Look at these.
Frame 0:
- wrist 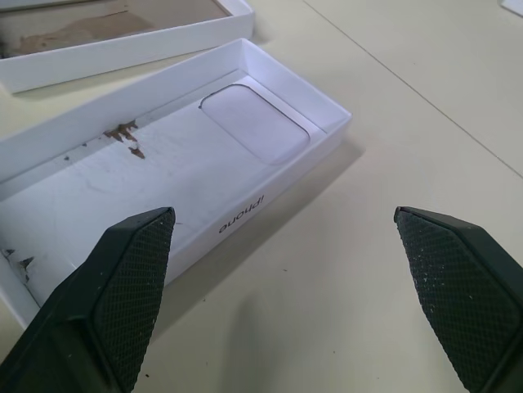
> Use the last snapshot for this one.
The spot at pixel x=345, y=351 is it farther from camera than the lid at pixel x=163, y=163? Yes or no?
No
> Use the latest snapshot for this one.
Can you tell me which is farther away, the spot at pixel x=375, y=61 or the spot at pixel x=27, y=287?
The spot at pixel x=375, y=61
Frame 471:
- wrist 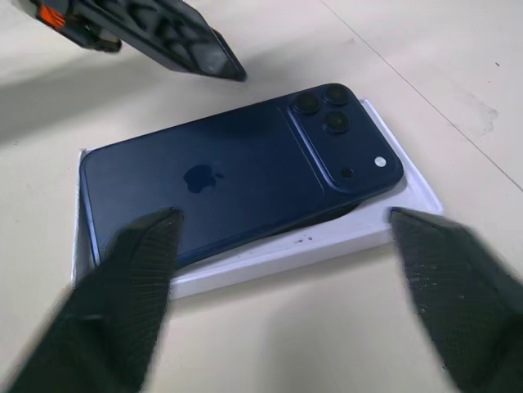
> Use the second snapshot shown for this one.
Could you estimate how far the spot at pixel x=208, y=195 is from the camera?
0.163 metres
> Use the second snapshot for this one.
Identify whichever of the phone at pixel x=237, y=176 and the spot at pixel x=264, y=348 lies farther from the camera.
The phone at pixel x=237, y=176
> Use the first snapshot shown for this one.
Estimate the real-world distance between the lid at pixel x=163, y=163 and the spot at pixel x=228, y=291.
0.085 metres
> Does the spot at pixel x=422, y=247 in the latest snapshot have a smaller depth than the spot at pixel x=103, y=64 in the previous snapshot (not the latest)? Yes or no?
Yes
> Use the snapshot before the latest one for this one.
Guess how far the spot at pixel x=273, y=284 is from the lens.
0.157 metres
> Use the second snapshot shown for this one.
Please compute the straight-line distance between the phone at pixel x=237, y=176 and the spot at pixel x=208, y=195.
0.019 metres
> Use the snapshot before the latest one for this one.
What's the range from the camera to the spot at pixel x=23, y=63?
0.191 metres
